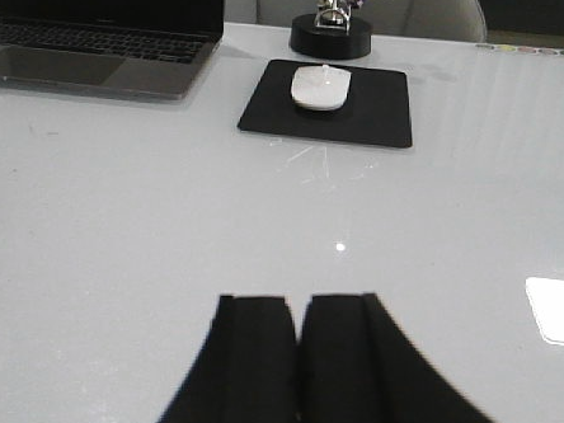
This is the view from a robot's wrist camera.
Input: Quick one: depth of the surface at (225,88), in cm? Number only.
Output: 66.1
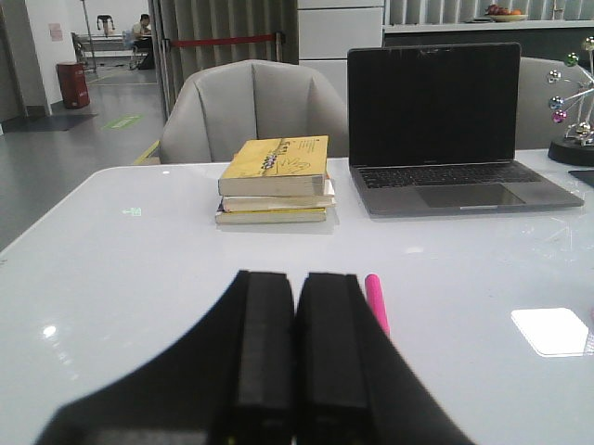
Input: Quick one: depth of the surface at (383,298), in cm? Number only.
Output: 45.4
